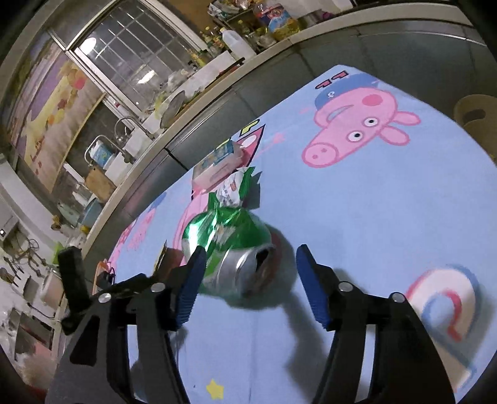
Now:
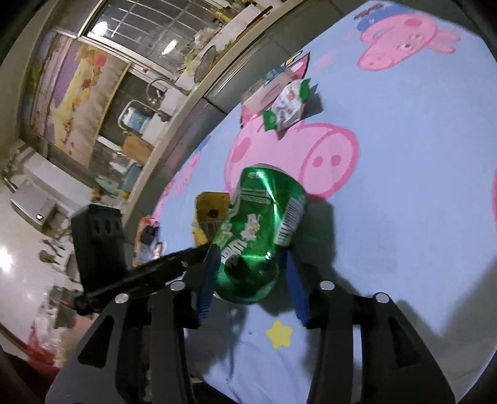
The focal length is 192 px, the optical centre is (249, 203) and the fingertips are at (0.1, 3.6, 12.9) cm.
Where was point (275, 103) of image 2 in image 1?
[220, 190]
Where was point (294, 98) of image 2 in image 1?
[236, 191]
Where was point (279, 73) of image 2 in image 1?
[229, 154]
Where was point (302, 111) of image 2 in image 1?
[242, 203]
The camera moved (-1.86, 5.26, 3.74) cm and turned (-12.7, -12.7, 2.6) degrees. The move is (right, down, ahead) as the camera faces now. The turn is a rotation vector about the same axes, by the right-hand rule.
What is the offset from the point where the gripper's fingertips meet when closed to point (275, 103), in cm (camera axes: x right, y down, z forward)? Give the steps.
Match in image 1: (220, 190)
Lens distortion: too large to triangulate
Depth ~ 22.9 cm
Right of the camera ~ 3.5 cm
Down from the camera ~ -13.3 cm
Offset = (right, down, depth) - fingertips = (3.5, -13.3, 22.9) - (0.1, 3.6, 12.9) = (3.4, -16.9, 10.0) cm
Would the fingertips close on that exact spot? no
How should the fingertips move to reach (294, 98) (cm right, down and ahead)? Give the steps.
Match in image 1: (236, 191)
Lens distortion: too large to triangulate
Depth ~ 19.6 cm
Right of the camera ~ 5.3 cm
Down from the camera ~ -12.2 cm
Offset = (right, down, depth) - fingertips = (5.3, -12.2, 19.6) - (0.1, 3.6, 12.9) = (5.2, -15.8, 6.7) cm
Would the fingertips close on that exact spot? no
